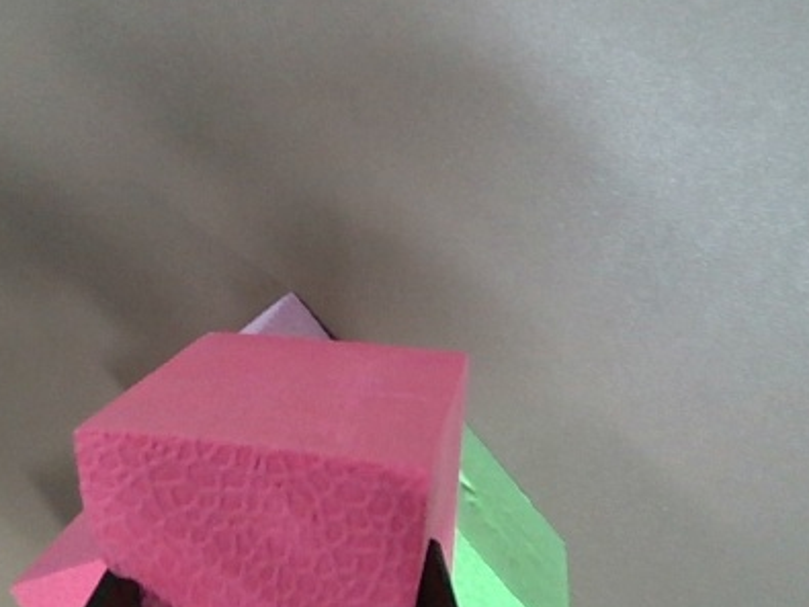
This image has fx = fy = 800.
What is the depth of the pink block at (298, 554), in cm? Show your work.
Physical size: about 5.4 cm
Endpoints: (97, 540), (420, 564)
Size in the image = sqrt((420 - 97)^2 + (564 - 540)^2) = 324 px
Distance = focal length * physical size / size in the image = 800 * 5.4 / 324 = 13.3 cm
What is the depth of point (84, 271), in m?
0.282
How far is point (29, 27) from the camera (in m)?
0.264
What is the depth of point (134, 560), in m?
0.132
